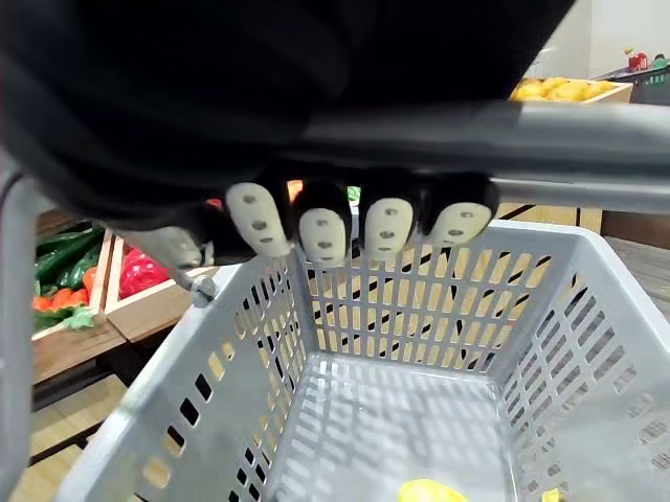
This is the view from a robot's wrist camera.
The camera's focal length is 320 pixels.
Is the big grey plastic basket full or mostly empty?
It looks mostly empty.
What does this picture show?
A dark robotic hand with pale finger pads is at a grey bar above a grey plastic basket, with wooden crates of produce in the background.
Measure the handle @ (586,124) to point (618,350), straight line.
182 millimetres
How much larger is the depth of point (504,437) than that of point (618,350)?
125 millimetres
Of the two, the handle @ (586,124) and point (82,321), which one is farther back?
point (82,321)
